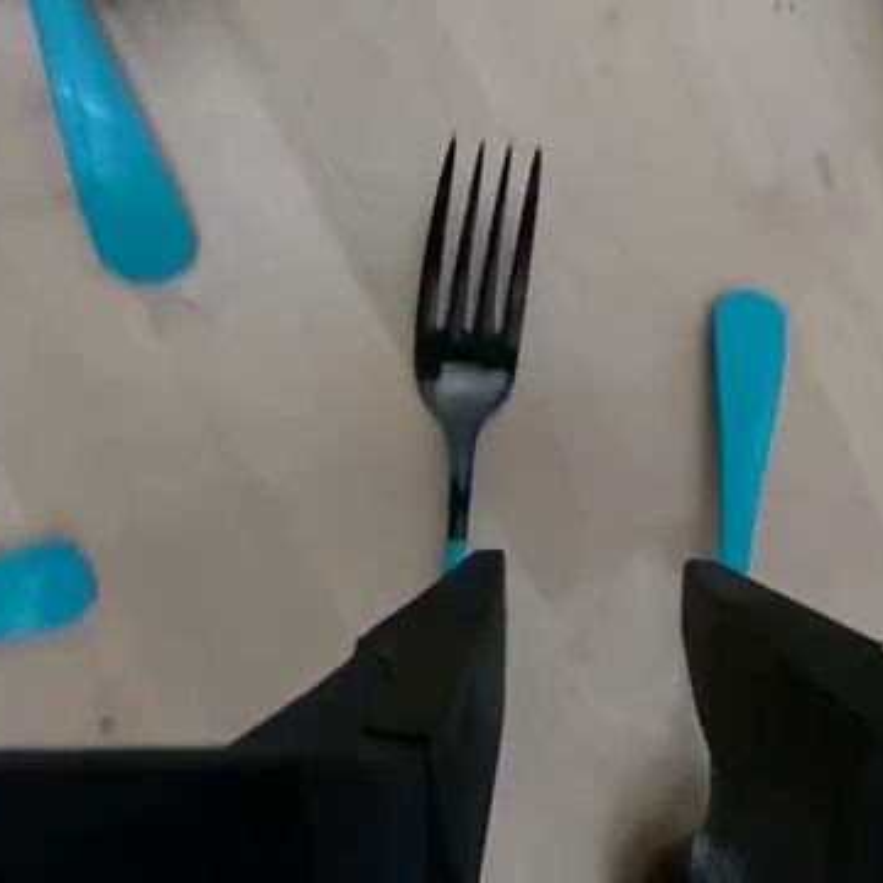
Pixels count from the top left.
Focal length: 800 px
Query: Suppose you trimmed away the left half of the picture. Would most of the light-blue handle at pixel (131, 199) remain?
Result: no
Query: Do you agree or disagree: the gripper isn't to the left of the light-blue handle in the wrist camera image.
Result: agree
